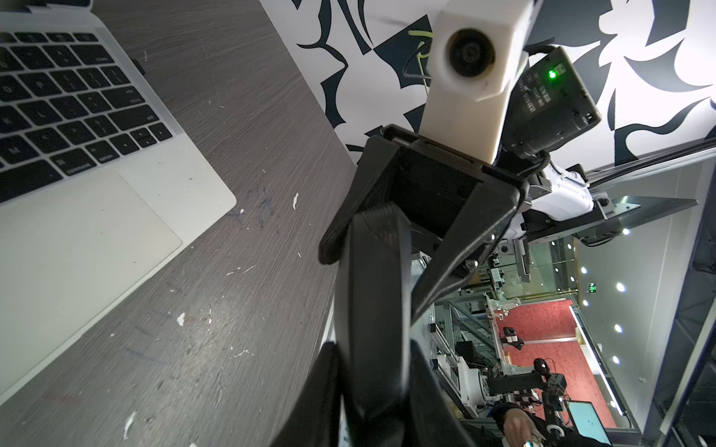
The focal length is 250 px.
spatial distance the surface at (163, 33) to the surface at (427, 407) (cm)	43.9
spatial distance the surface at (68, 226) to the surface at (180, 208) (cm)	8.0
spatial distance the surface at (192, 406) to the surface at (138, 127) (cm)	25.8
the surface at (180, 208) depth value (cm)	26.2
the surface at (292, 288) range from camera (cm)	37.9
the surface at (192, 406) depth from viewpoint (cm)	23.2
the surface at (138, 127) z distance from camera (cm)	24.9
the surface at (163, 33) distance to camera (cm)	30.6
